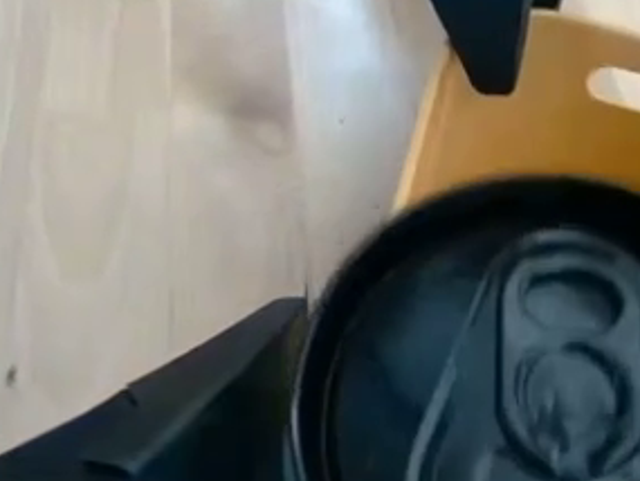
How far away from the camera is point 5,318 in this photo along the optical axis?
24.8cm

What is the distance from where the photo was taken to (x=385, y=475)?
3.17 inches

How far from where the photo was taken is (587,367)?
8.1 cm

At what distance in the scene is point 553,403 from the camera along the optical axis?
0.260 feet

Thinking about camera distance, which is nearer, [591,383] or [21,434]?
[591,383]

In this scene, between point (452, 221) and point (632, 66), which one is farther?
point (632, 66)

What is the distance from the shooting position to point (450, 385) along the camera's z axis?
84mm

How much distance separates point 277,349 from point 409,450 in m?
0.022

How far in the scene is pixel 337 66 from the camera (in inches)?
12.16

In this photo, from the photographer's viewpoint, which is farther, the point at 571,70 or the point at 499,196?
the point at 571,70

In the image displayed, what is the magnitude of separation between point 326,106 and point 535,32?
102 mm

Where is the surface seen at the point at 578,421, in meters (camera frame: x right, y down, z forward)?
(0.029, 0.020, 0.078)

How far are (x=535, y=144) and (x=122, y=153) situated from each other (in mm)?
149

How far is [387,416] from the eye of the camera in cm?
8.4

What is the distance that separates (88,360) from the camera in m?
0.241

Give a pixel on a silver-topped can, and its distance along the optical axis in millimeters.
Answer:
(569, 403), 79 millimeters

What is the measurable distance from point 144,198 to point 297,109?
0.225ft

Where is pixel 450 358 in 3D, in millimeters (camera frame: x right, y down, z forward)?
(15, 14, 85)
